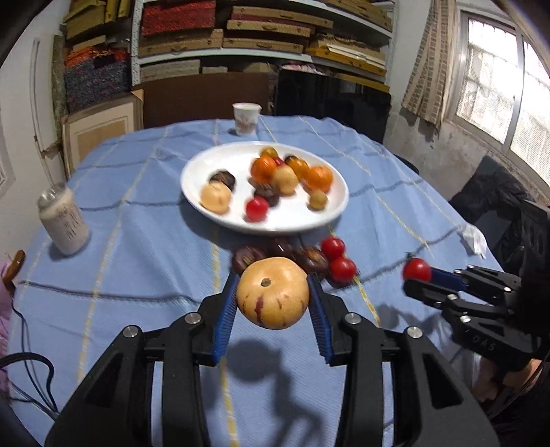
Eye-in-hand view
- Identify whichever of the paper cup located at <245, 118> and the point at <153, 174> lies farther from the camera. Return JSON.
- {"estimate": "paper cup located at <245, 118>"}
- Identify whichever of the point at <303, 120> and the pale yellow fruit located at <273, 292> lies farther from the camera. Return JSON.
- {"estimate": "point at <303, 120>"}
- Identify whichever of the white plate located at <220, 158> and the point at <193, 320> lies farther from the camera. Return JSON.
- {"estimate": "white plate located at <220, 158>"}
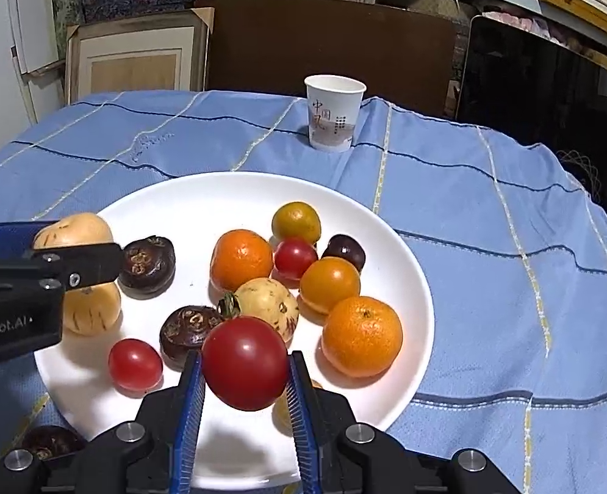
- Identify whichever of the point at <230, 258> and the red tomato located at <245, 363> lies farther from the camera. Return JSON.
- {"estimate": "point at <230, 258>"}
- Identify whichever of the point at <439, 195> and the point at <475, 295> lies farther from the camera. Return JSON.
- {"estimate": "point at <439, 195>"}
- Identify whichever of the point at <470, 446> and the point at <99, 170> lies farther from the camera. Return JSON.
- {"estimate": "point at <99, 170>"}
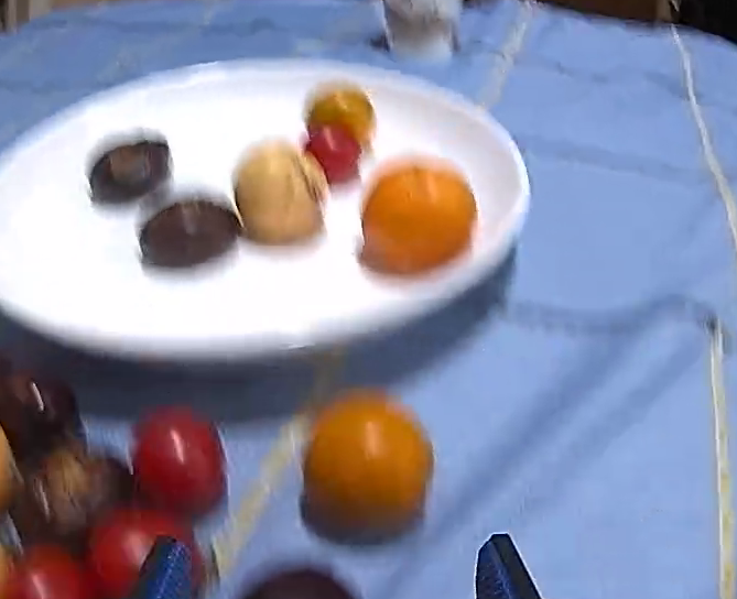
- Identify whichever of the orange located at <367, 464> and the white plate located at <67, 278> lies farther from the camera. Return JSON.
- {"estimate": "white plate"}
- Identify whichever of the point at <95, 555> and the point at <245, 468> lies farther from the camera. Return JSON.
- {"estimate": "point at <245, 468>"}
- Identify whichever of the point at <483, 265> and the point at <117, 28> lies farther from the camera. Return JSON.
- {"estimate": "point at <117, 28>"}
